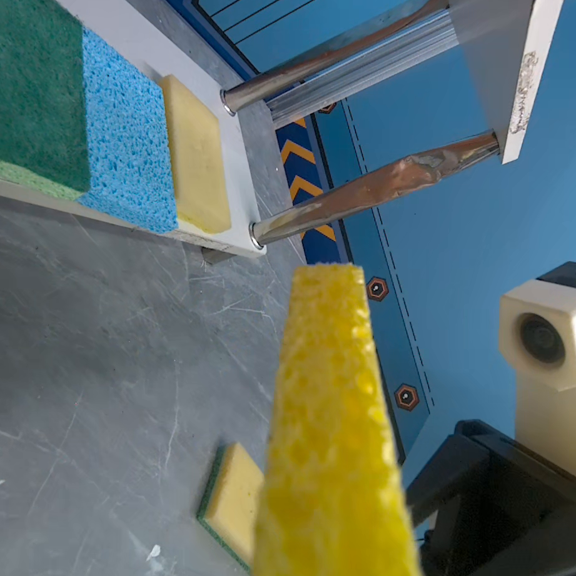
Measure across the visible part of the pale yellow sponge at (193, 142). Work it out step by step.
True span ≈ 12.5 cm
Edges: (186, 87), (206, 232)
Apparent span = √((206 − 186)² + (232 − 87)²) = 146 px
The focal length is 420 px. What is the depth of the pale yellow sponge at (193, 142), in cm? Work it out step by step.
Depth = focal length × true span ÷ apparent span = 420 × 12.5 ÷ 146 = 36.0 cm
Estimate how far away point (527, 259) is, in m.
0.751
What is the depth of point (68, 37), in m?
0.261
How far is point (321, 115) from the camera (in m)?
0.915
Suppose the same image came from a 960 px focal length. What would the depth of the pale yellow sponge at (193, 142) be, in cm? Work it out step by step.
Depth = focal length × true span ÷ apparent span = 960 × 12.5 ÷ 146 = 82.2 cm
